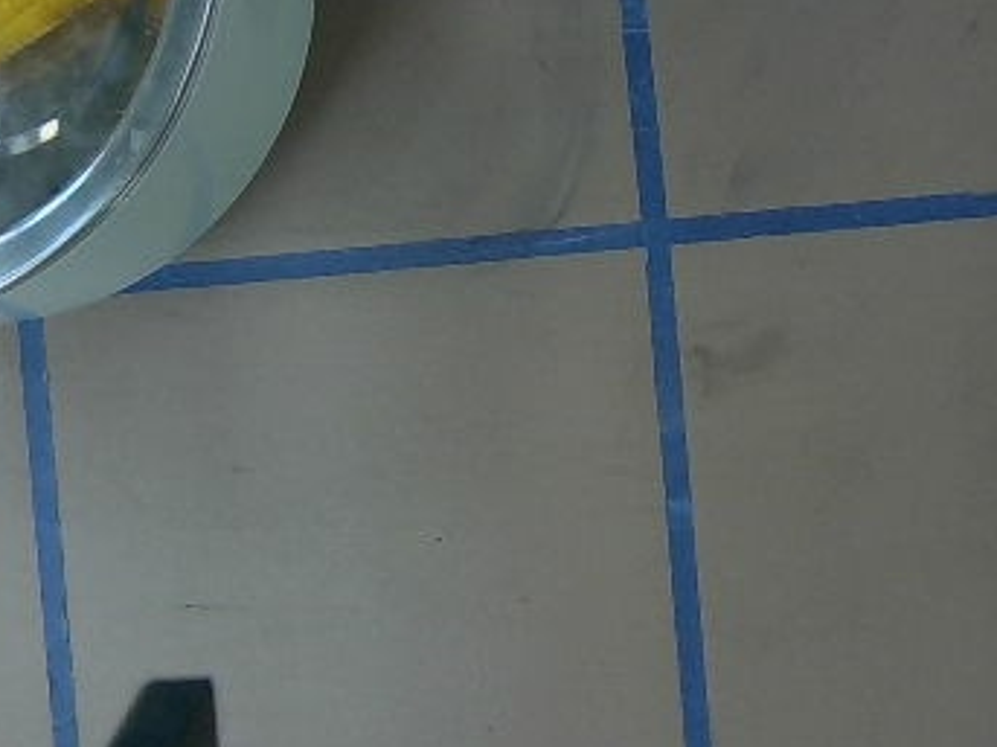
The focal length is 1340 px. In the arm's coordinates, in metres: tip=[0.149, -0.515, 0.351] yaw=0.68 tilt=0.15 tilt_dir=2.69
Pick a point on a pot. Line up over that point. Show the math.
Pot: pixel (263, 53)
Going straight down, the gripper lands at: (615, 393)
Offset right in the picture: about -0.114 m
Offset up in the picture: about 0.121 m
Picture right, in the arm's axes = (cos(yaw), sin(yaw)) = (cos(0.68), sin(0.68)) = (0.778, 0.629)
Picture up, in the arm's axes = (-sin(yaw), cos(yaw)) = (-0.629, 0.778)
Move = offset right * picture right + offset up * picture up = -0.114 * (0.778, 0.629) + 0.121 * (-0.629, 0.778) = (-0.165, 0.022) m
New position = tip + move = (0.149, -0.515) + (-0.165, 0.022) = (-0.016, -0.493) m
Length of the move = sqrt((-0.165)^2 + 0.022^2) = 0.166 m
Lined up already (within 0.02 m)? 0.166 >= 0.02, so no
